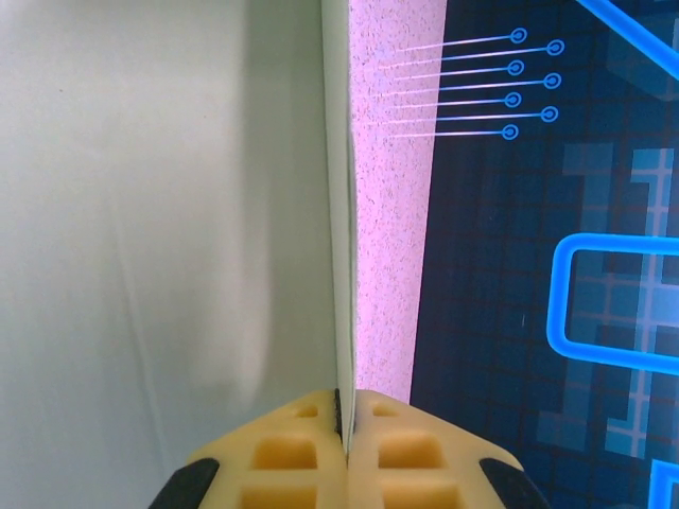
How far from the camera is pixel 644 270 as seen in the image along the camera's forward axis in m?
0.415

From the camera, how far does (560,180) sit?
449 millimetres

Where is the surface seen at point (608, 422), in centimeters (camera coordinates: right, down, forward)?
(27.6, 16.9, 42.4)

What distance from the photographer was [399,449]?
2.77 inches

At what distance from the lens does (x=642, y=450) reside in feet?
1.351

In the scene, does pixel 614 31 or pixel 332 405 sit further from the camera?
pixel 614 31

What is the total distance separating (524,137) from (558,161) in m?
0.046

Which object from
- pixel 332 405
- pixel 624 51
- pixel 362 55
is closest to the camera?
pixel 332 405

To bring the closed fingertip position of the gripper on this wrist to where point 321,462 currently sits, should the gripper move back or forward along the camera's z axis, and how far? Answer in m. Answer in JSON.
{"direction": "back", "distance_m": 0.028}

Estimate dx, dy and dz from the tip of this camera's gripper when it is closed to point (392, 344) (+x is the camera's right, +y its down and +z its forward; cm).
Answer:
(5.0, 5.2, 32.6)

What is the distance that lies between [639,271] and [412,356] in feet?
0.830

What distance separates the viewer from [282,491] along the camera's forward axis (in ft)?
0.188

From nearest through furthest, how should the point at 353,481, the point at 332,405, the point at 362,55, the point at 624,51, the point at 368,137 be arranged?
1. the point at 353,481
2. the point at 332,405
3. the point at 362,55
4. the point at 368,137
5. the point at 624,51

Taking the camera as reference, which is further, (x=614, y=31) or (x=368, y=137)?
(x=614, y=31)

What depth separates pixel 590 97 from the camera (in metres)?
0.440

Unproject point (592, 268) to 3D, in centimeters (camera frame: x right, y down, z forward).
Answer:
(26.5, 1.1, 43.4)

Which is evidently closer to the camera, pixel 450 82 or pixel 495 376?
pixel 495 376

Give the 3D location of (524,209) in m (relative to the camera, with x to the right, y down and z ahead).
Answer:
(0.205, -0.055, 0.463)

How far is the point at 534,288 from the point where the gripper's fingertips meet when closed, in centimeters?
42.0

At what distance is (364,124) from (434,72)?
0.734 ft

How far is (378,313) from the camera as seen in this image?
0.374m

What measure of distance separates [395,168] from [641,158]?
0.856ft

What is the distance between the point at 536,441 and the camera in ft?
1.476

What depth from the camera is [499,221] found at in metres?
0.473

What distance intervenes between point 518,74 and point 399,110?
0.619 feet

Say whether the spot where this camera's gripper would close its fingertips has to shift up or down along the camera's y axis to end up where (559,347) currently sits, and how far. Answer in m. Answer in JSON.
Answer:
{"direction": "down", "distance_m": 0.061}

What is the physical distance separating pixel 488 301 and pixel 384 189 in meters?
0.204
